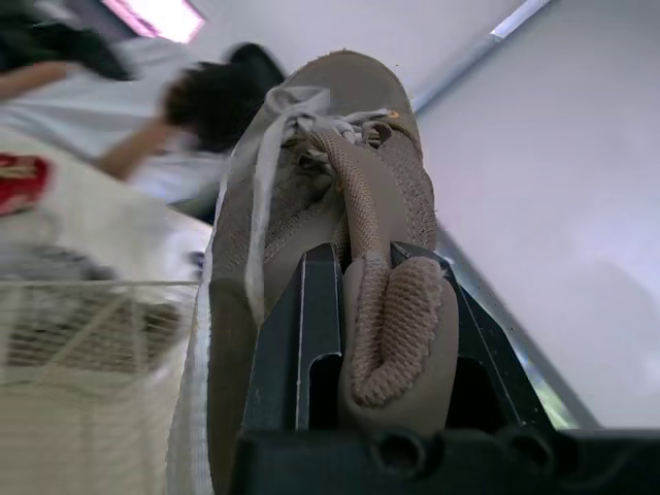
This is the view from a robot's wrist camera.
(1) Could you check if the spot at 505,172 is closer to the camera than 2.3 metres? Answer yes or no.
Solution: yes
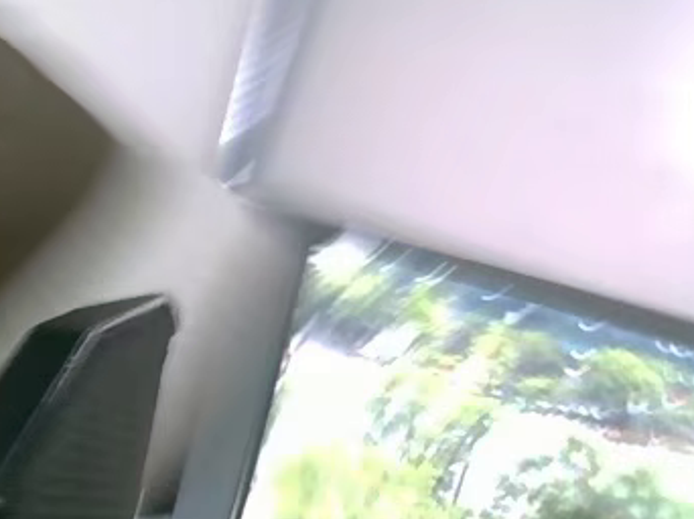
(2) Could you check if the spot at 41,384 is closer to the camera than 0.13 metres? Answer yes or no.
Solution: yes
